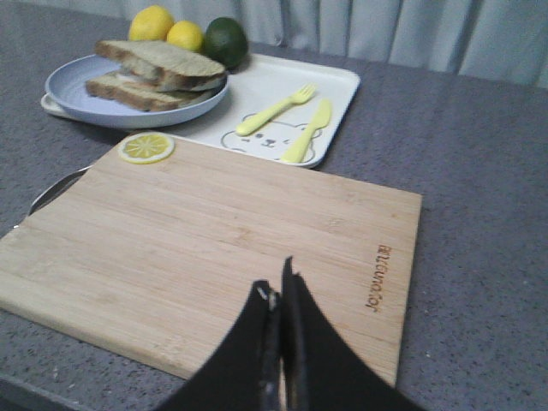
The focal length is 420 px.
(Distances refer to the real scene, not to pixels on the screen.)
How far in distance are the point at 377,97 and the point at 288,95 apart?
0.13m

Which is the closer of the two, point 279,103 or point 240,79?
point 279,103

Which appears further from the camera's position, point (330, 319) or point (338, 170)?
point (338, 170)

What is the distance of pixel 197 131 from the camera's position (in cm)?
52.2

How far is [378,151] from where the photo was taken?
1.654ft

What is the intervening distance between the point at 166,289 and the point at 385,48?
1.845ft

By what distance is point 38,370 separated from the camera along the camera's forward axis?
0.29 metres

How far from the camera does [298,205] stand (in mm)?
398

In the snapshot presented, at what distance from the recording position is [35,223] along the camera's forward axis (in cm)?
37.0

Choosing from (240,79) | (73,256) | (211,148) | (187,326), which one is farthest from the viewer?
(240,79)

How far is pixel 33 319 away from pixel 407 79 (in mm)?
592

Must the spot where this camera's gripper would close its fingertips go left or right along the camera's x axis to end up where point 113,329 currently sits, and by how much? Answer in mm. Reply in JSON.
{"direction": "left", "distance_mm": 111}

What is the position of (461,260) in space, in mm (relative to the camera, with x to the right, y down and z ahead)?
(166, 57, 372)

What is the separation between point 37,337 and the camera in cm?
30.5

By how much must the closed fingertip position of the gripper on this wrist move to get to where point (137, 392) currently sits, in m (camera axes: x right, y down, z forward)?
(-0.090, 0.096, 0.159)

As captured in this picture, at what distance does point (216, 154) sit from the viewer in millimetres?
461

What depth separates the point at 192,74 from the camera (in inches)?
20.07

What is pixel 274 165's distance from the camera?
44.6 cm

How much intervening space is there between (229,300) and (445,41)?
569 mm

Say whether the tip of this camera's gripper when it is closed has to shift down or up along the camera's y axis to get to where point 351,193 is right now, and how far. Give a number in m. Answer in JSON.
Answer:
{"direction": "up", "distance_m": 0.034}

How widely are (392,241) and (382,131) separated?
21.9cm

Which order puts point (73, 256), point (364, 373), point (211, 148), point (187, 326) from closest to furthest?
1. point (364, 373)
2. point (187, 326)
3. point (73, 256)
4. point (211, 148)

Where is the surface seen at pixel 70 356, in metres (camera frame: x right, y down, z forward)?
(-0.139, 0.111, 0.294)

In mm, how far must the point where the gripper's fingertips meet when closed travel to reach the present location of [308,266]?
225

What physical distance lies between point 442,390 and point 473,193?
234 millimetres

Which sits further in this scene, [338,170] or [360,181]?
[338,170]

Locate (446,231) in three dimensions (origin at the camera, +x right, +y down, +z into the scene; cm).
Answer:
(16.5, 3.4, 40.0)
